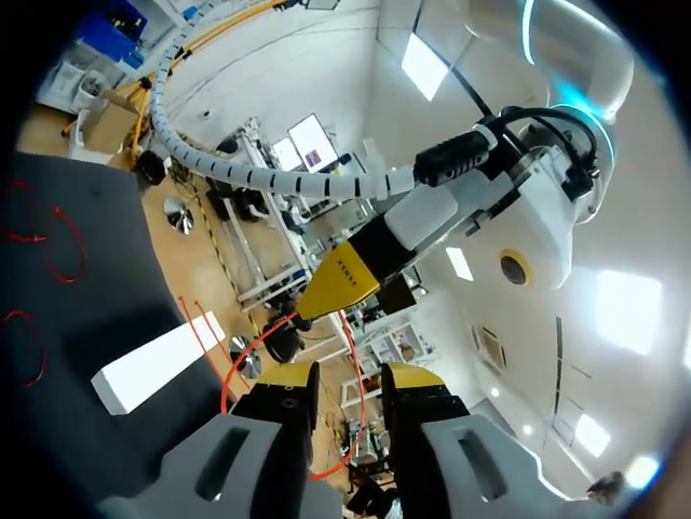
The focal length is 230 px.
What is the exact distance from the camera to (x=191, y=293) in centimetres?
136.2

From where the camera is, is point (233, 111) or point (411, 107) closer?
point (233, 111)

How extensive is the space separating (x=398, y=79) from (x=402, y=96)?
0.276m

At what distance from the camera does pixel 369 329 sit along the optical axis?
16.330 ft

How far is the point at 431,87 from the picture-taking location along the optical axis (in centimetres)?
170.5

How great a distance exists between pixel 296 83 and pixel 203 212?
1.962m

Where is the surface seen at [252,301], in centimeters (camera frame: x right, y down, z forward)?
(-99.0, 36.8, 210.4)

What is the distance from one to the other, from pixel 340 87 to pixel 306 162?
1697 millimetres

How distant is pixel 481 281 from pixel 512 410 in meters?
3.123

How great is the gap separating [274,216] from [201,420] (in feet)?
5.605

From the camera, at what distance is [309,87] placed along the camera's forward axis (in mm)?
2372

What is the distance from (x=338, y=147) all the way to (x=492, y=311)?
483.8cm

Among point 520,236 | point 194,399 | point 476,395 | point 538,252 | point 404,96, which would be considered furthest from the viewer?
point 476,395

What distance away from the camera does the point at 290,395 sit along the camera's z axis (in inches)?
2.61

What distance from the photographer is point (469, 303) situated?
12.426ft

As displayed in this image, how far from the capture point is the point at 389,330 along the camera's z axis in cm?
467.7

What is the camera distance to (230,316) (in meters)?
1.707

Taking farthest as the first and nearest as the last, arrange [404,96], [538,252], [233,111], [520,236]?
[404,96] > [233,111] > [520,236] > [538,252]

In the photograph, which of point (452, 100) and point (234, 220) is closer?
point (452, 100)

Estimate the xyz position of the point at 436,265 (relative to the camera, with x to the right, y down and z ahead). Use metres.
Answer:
(1.847, 0.028, 4.706)

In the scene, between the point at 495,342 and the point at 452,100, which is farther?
the point at 495,342

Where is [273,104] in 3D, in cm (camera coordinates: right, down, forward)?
(-104.1, -213.9, 237.8)

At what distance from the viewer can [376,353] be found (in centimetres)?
446.1
